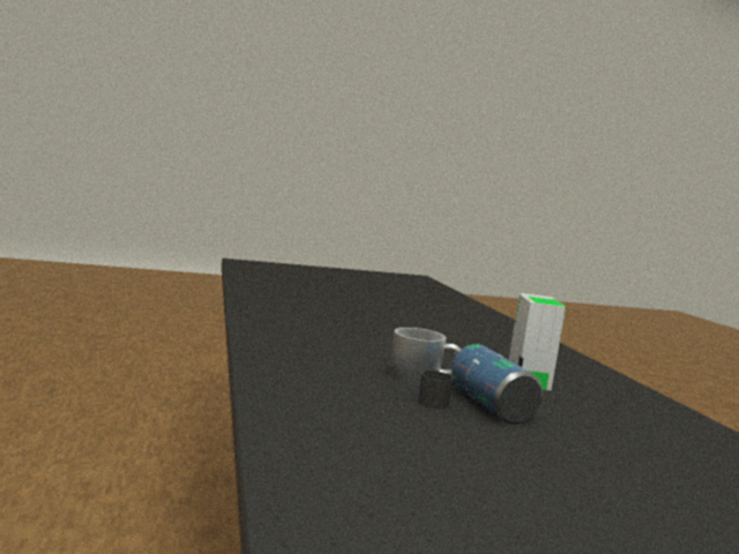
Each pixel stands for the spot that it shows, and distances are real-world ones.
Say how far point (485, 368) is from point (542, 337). approximately 6.3 in
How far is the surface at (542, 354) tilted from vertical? approximately 0°
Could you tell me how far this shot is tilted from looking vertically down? approximately 82°
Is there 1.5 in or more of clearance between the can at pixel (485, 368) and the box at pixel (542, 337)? yes
